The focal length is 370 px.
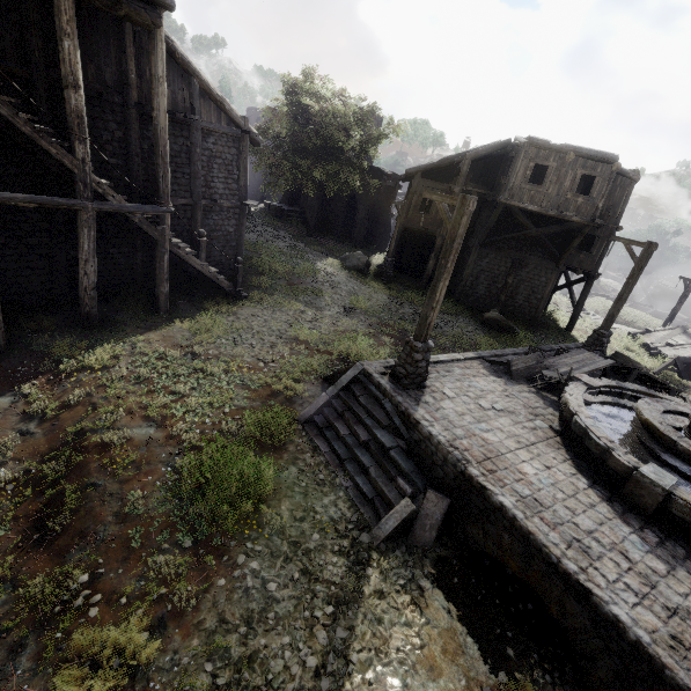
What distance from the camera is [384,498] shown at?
778cm

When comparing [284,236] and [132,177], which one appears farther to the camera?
[284,236]

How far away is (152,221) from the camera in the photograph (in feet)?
41.3

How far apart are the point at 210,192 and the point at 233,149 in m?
2.13

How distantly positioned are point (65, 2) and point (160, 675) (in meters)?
13.3

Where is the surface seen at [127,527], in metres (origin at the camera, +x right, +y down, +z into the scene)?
(-3.78, 3.15, 6.52)

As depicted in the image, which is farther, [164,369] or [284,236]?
[284,236]

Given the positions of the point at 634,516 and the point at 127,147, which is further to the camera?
the point at 127,147

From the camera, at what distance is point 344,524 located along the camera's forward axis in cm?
741

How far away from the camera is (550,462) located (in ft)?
26.8

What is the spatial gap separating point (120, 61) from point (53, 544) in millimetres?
13463

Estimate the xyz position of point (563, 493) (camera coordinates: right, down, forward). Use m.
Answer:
(4.31, 2.92, 7.34)

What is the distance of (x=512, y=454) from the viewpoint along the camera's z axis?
26.7 ft

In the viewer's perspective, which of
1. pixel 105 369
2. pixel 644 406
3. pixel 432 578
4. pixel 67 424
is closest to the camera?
pixel 432 578

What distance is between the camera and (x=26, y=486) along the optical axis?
7.22 meters

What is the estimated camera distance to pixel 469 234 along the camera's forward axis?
24604 millimetres

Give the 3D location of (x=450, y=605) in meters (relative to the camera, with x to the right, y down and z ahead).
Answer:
(1.82, 4.48, 6.44)

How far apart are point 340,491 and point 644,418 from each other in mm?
7333

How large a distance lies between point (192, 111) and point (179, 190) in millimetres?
2875

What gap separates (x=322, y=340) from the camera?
47.8ft

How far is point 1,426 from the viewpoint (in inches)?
323

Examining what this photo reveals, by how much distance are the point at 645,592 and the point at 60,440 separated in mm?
11146

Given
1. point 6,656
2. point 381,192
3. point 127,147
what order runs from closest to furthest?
point 6,656, point 127,147, point 381,192
